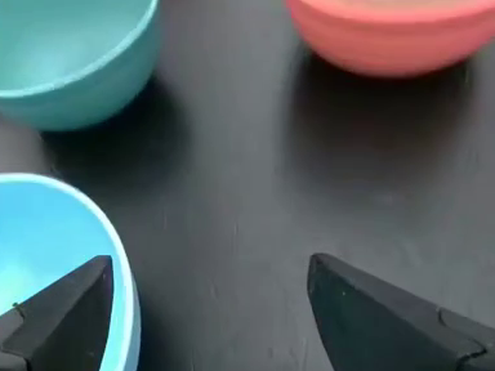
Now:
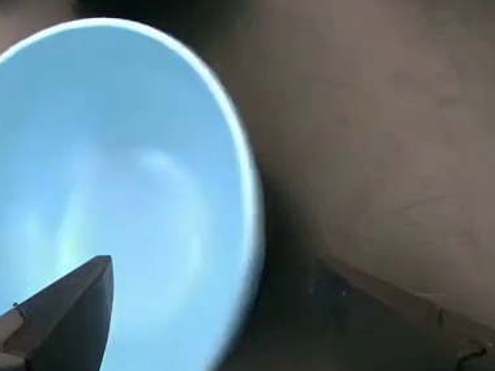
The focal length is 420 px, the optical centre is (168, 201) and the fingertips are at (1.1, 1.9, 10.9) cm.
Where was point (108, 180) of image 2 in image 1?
[14, 292]
